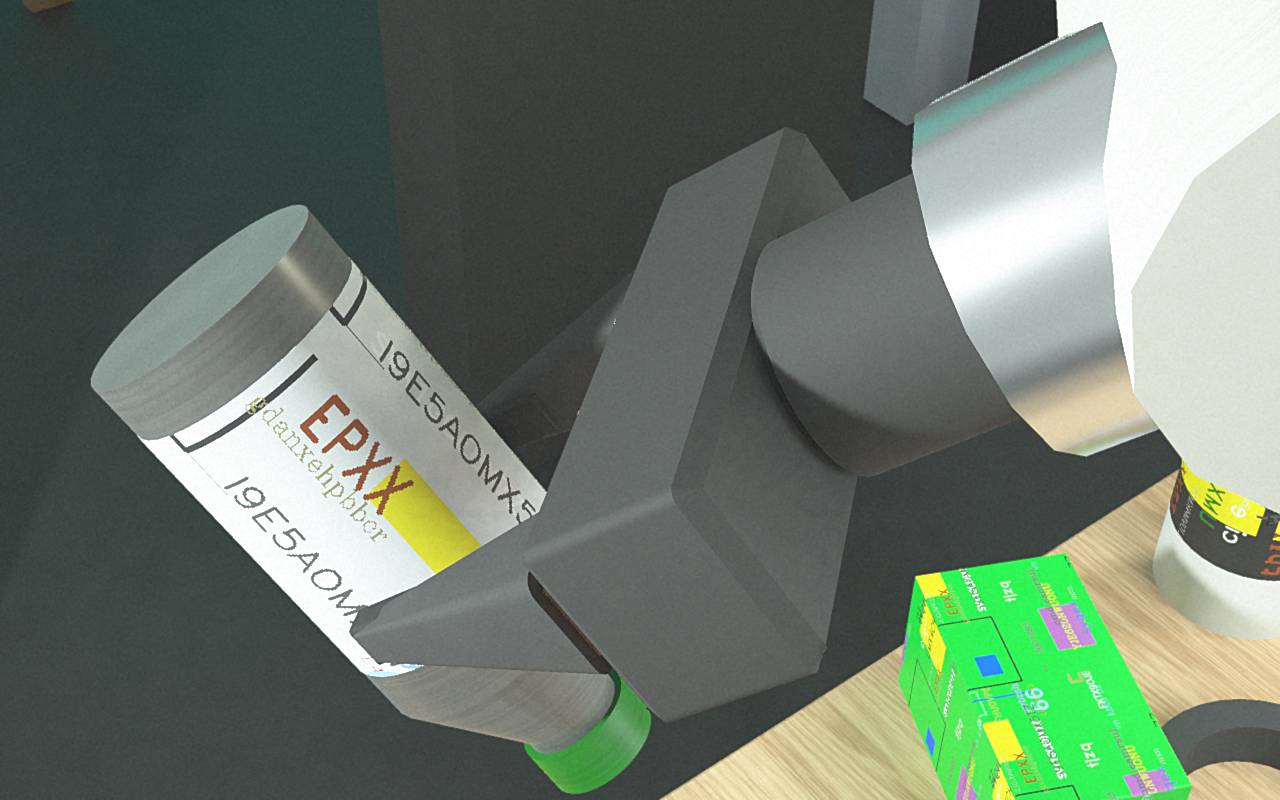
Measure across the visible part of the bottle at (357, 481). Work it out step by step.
Real size ≈ 15.9 cm
Edge pixels: (180, 275), (612, 778)
Size in the image = √((612 - 180)² + (778 - 275)²) = 663 px
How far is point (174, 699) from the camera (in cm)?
195.3
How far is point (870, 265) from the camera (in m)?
0.34
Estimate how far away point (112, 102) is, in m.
2.84
